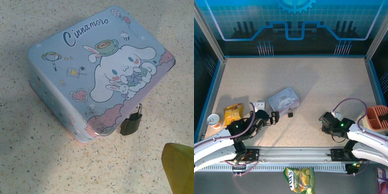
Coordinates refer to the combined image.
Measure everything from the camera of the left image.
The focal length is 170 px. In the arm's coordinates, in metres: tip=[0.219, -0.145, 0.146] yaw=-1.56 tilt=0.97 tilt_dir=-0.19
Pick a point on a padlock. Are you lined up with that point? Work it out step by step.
Padlock: at (131, 123)
Going straight down, the gripper lands at: (50, 164)
Offset right in the picture: about 0.106 m
Offset up in the picture: about 0.054 m
Picture right, in the arm's axes = (cos(yaw), sin(yaw)) = (cos(-1.56), sin(-1.56)) = (0.011, -1.000)
Picture up, in the arm's axes = (-sin(yaw), cos(yaw)) = (1.000, 0.011)
Move = offset right * picture right + offset up * picture up = 0.106 * (0.011, -1.000) + 0.054 * (1.000, 0.011) = (0.055, -0.105) m
New position = tip + move = (0.219, -0.145) + (0.055, -0.105) = (0.274, -0.250) m
Length of the move = sqrt(0.055^2 + (-0.105)^2) = 0.119 m
Lined up (within 0.02 m)? 0.119 >= 0.02, so no
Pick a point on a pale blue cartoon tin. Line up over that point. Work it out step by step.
Pale blue cartoon tin: at (102, 69)
Going straight down, the gripper lands at: (50, 164)
Offset right in the picture: about 0.045 m
Offset up in the picture: about 0.101 m
Picture right, in the arm's axes = (cos(yaw), sin(yaw)) = (cos(-1.56), sin(-1.56)) = (0.011, -1.000)
Picture up, in the arm's axes = (-sin(yaw), cos(yaw)) = (1.000, 0.011)
Move = offset right * picture right + offset up * picture up = 0.045 * (0.011, -1.000) + 0.101 * (1.000, 0.011) = (0.101, -0.044) m
New position = tip + move = (0.219, -0.145) + (0.101, -0.044) = (0.320, -0.189) m
Length of the move = sqrt(0.101^2 + (-0.044)^2) = 0.110 m
Lined up to begin with (within 0.02 m)? 0.110 >= 0.02, so no
